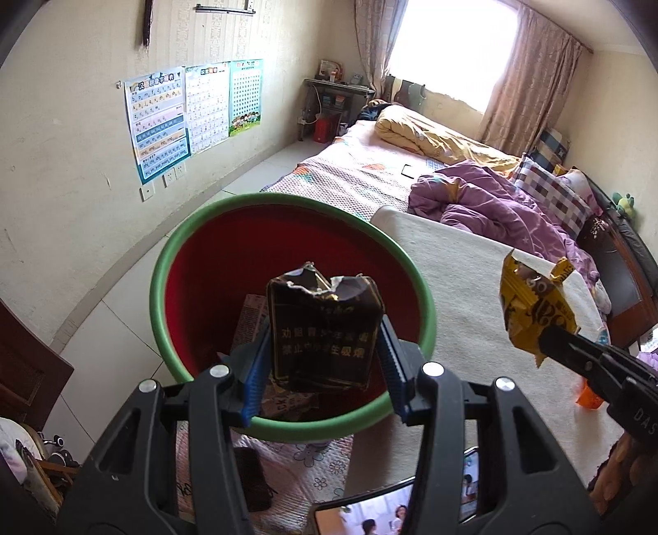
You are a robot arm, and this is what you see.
the depth at the green-rimmed red plastic bin at pixel 164,266? [m]
0.17

At what distance from the camera does the point at 264,462 appear? [m]
0.41

Where along the depth axis is the torn black cardboard pack at pixel 325,329, counting from the camera? [m]
0.11

Of the point at 498,383 and the point at 385,154, which sits deeper in the scene?
point at 385,154

Compute the depth of the point at 376,115 in camera coordinates. [m]
2.02

